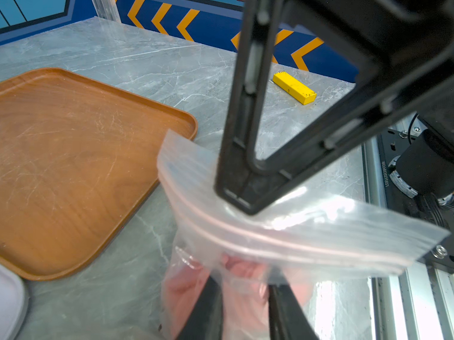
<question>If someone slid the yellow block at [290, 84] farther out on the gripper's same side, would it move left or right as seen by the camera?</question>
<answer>right</answer>
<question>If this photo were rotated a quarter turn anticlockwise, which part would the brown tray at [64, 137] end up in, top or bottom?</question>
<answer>bottom</answer>
